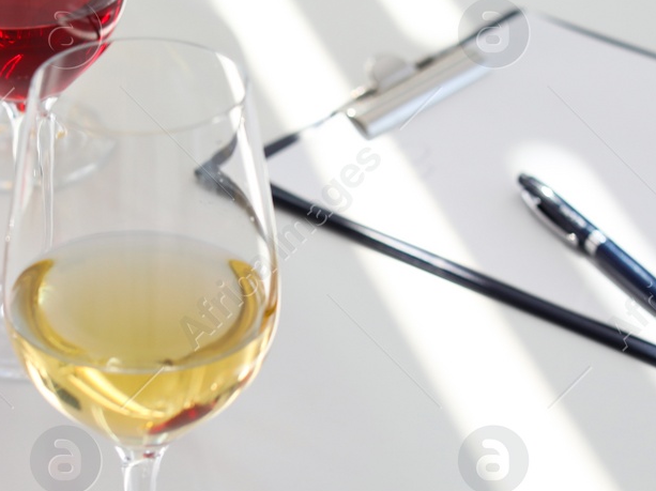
**Which object has the greater depth, the wine glass located at (143, 362) or the metal clip on clipboard located at (423, 82)? Tell me briefly.**
I'd go with the metal clip on clipboard.

**Which is farther from the spot the photo was taken from, the spot at pixel (243, 216) or the spot at pixel (623, 289)? Tell me briefly.**
My answer is the spot at pixel (623, 289).

**Tell me if the white wine located at (142, 331) is farther away than the spot at pixel (512, 265). Yes or no?**
no

**The spot at pixel (192, 157) is how far from the camera? In millimeters, please. Tell me briefly.**
I'd say 706 millimetres.

**How long would a straight line from the metal clip on clipboard located at (423, 82) to the wine glass located at (143, 362) be? In millimeters, please. Tell me briefly.**
About 361 millimetres.

**If you measured straight from the spot at pixel (623, 289) to the white wine located at (142, 331) with a ruler, what would you get? In millimeters, please. Tell me briefly.**
Straight line: 271 millimetres.

**Say how far the spot at pixel (243, 216) is from the spot at pixel (512, 265). In millimeters, please. Tell me briefly.**
They're about 248 millimetres apart.

